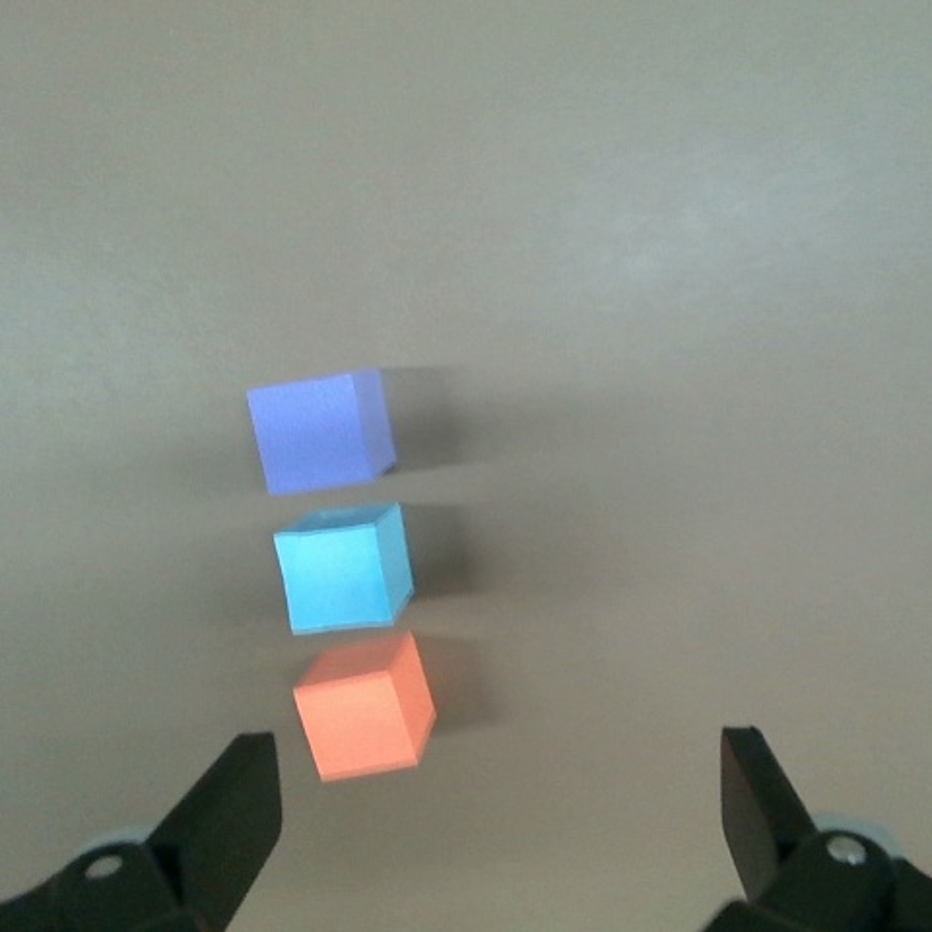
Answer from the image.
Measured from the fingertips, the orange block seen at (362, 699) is 12.3 inches away.
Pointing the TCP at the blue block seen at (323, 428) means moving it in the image up.
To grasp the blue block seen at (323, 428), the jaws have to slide left.
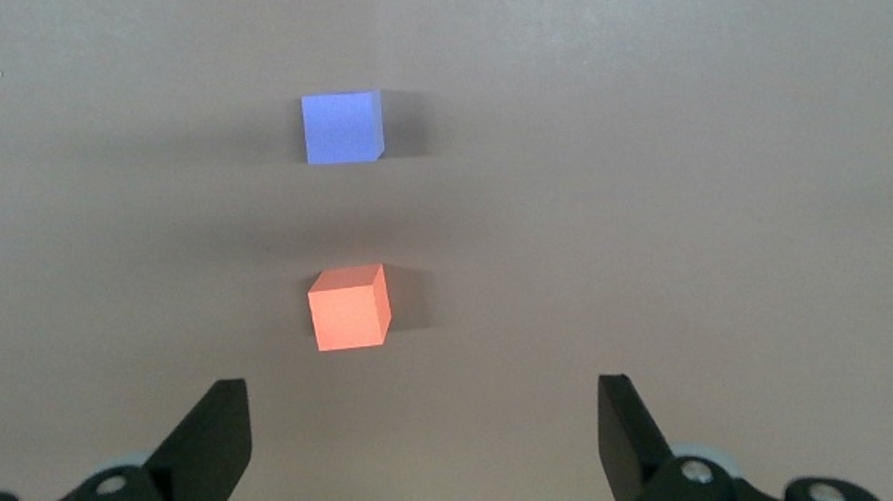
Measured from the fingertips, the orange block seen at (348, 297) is 15.8 inches away.
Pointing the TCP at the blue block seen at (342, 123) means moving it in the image up.
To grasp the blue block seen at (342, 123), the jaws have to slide left.
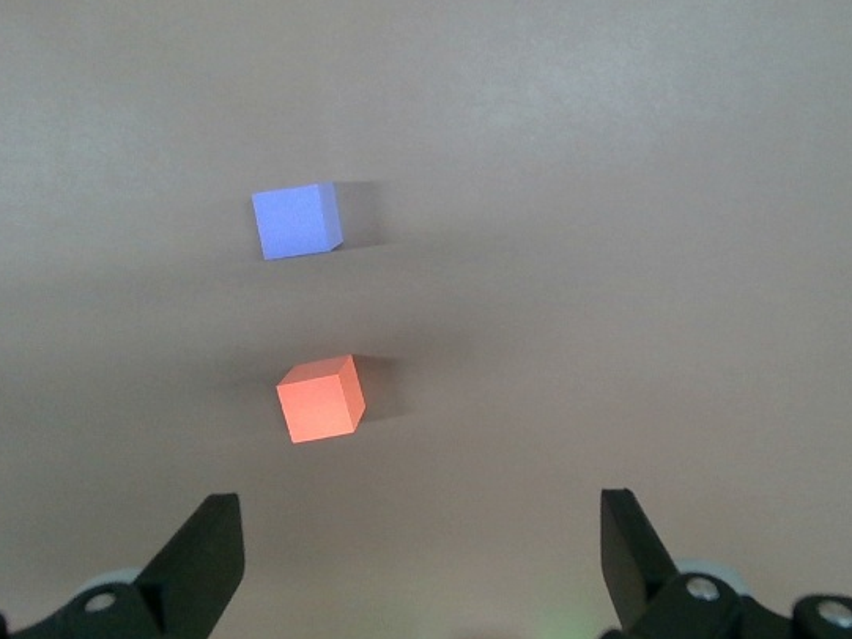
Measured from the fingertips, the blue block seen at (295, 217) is 16.2 inches away.
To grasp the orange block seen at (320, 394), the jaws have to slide left.
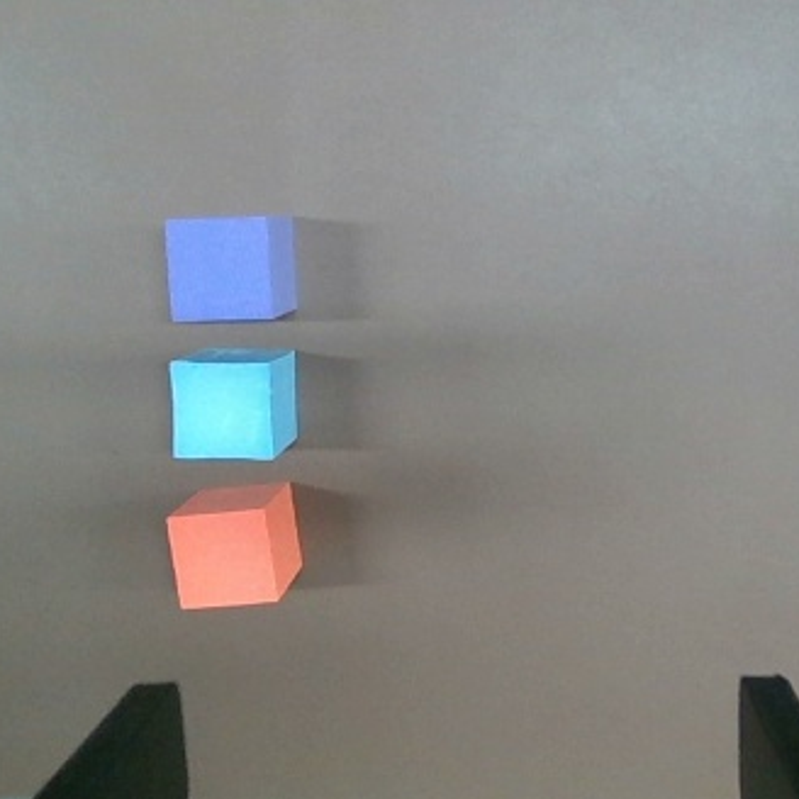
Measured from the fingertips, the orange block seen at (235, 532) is 17.5 inches away.
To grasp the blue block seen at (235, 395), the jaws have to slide left.
